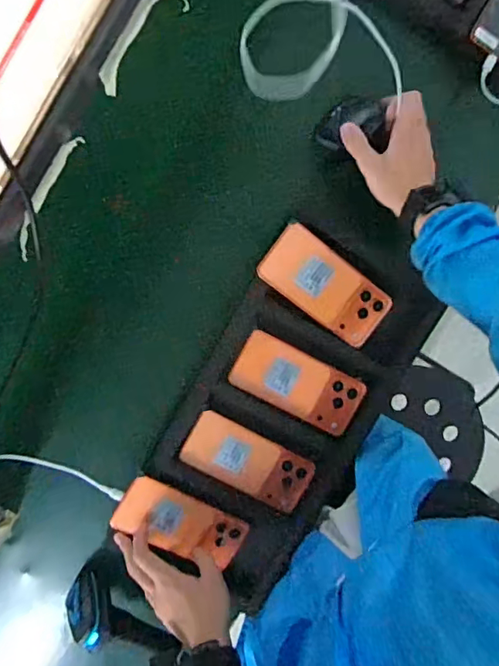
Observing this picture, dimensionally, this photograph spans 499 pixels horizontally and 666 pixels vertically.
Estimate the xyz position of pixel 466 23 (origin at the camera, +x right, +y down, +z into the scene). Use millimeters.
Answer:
(259, -370, 633)

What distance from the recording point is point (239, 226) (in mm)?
662

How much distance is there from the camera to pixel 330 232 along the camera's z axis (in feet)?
2.158

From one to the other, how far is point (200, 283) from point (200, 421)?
17.3 centimetres

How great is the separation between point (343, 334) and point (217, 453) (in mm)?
218

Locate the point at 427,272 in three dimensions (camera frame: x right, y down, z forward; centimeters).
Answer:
(18.1, -6.2, 53.7)

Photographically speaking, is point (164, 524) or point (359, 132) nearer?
point (359, 132)

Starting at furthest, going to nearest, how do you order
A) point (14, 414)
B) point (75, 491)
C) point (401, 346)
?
point (75, 491), point (401, 346), point (14, 414)

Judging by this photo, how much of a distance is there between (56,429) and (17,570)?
288 mm

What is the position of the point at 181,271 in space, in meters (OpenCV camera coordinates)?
(-0.085, -0.076, 0.655)

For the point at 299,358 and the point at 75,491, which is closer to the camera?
the point at 299,358

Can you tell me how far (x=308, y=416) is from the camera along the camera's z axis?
26.01 inches

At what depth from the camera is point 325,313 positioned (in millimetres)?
643

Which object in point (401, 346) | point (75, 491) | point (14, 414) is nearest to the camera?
point (14, 414)

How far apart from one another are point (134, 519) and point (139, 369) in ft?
0.598

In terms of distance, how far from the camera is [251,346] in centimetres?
65.8

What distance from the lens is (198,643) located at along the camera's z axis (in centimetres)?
55.4

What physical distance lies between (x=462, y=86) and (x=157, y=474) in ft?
2.001

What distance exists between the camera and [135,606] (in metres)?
0.739

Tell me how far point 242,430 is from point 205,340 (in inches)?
4.89

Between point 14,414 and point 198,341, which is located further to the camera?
point 198,341

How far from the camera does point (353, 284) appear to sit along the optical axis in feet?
2.111

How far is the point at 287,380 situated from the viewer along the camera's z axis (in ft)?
2.167
